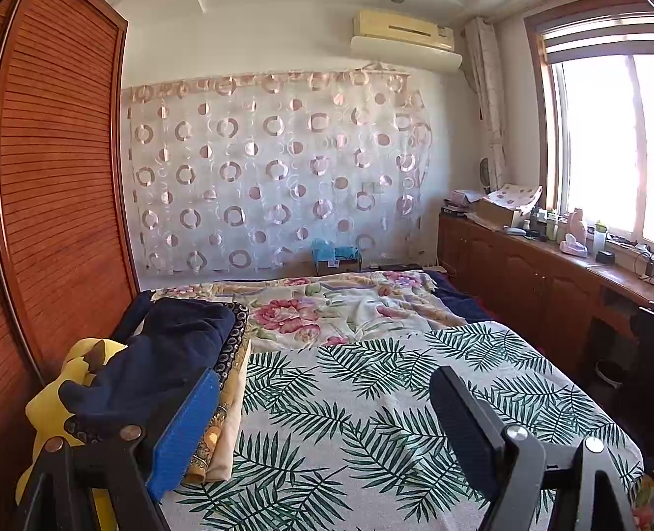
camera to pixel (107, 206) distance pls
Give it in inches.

~37.1 inches

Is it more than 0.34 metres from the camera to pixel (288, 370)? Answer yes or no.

yes

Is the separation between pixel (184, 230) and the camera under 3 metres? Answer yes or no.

yes

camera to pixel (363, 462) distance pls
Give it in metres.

~0.284 metres

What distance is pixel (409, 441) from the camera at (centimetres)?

~30.7 centimetres

